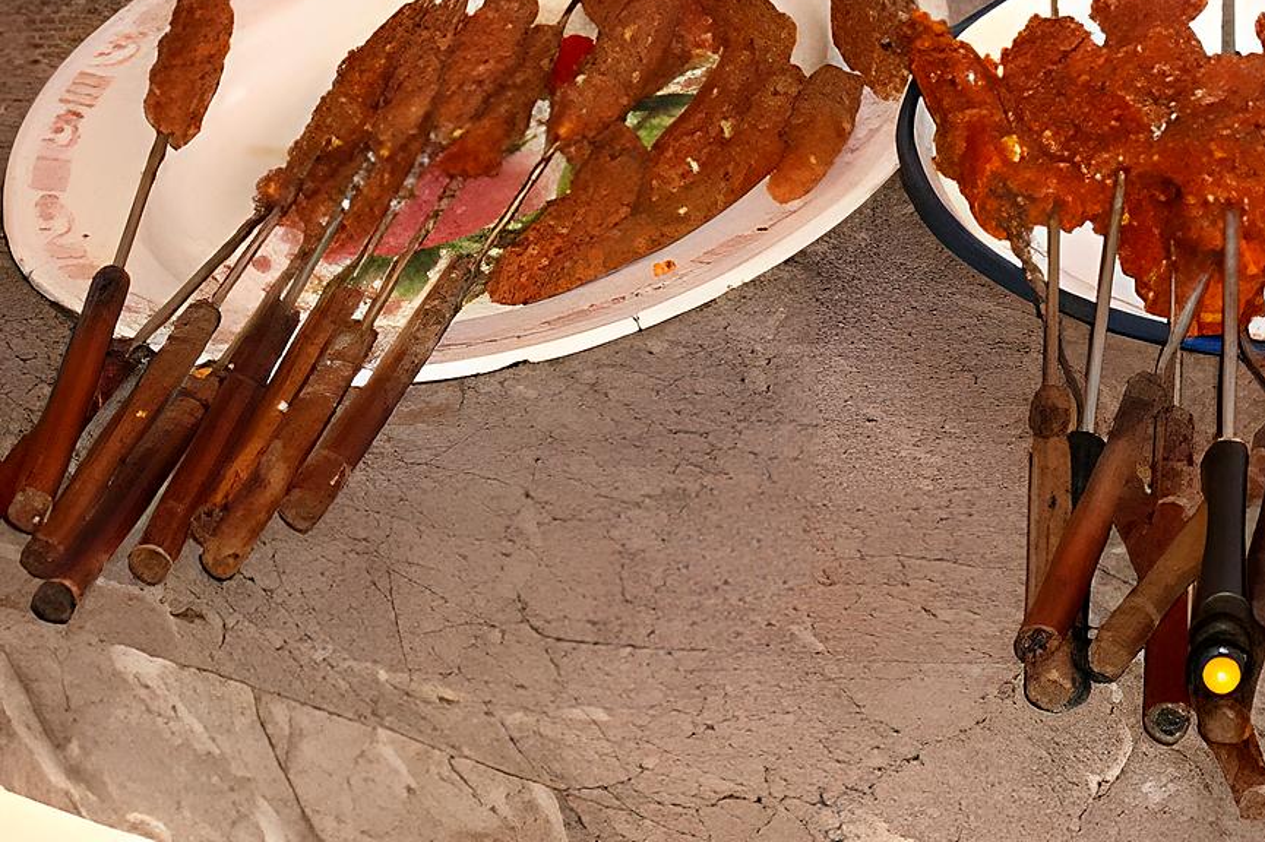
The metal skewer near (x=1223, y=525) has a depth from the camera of 86.6 cm.
